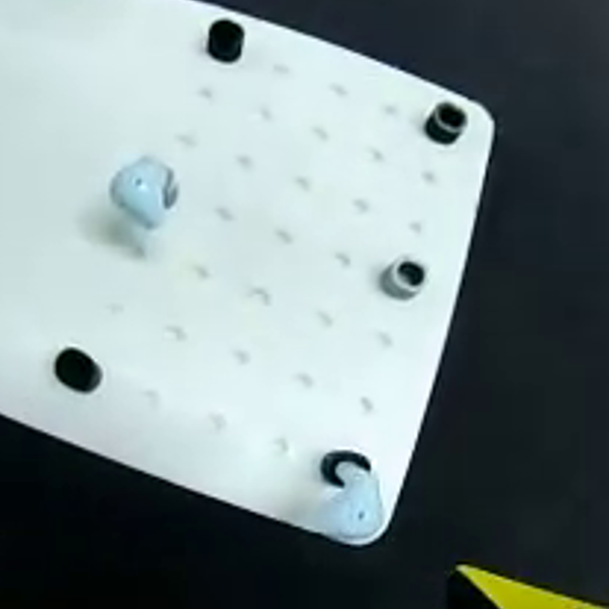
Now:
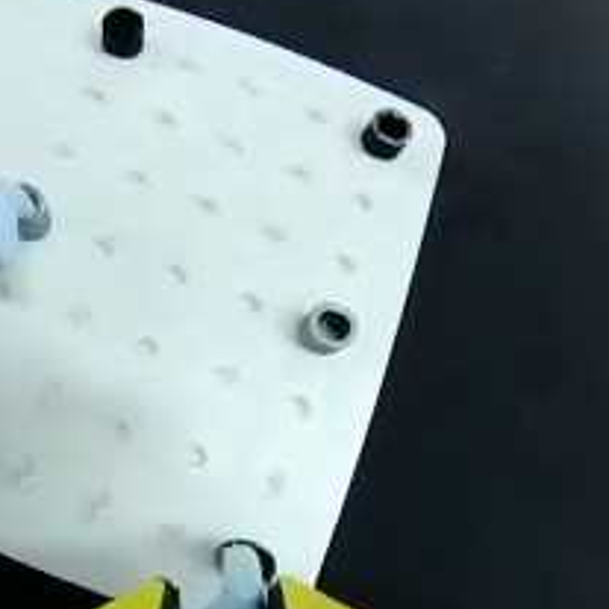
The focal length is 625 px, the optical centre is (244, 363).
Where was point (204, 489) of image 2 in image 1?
[310, 409]
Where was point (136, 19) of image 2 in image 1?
[237, 30]
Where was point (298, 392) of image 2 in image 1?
[382, 330]
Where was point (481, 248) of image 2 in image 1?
[526, 216]
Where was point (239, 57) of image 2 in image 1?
[321, 60]
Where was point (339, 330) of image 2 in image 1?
[414, 278]
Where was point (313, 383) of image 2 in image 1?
[394, 323]
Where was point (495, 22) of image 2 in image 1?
[531, 24]
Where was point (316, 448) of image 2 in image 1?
[399, 377]
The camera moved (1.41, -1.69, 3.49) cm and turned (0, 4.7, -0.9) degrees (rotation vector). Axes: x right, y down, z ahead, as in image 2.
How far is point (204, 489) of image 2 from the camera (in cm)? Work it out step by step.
Match in image 1: (310, 409)
Lens distortion: small
Corrected for the turn = (310, 409) rotated by (0, -4.7, 0.9) degrees = (258, 409)
Disparity in y = 409 - 489 = -80 px
Pixels from centre = 409 - 363 = 46 px
Depth = (focal length * move down - pixels from centre * move ahead) / disparity = (625 * (-1.69) - 46 * 3.49) / (-80) = (-1056.25 - 160.54) / (-80) = -1216.79 / (-80) = 15.2 cm
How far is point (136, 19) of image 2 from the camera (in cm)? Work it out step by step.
Match in image 1: (237, 30)
Lens distortion: too large to triangulate
Depth ≈ 15.3 cm
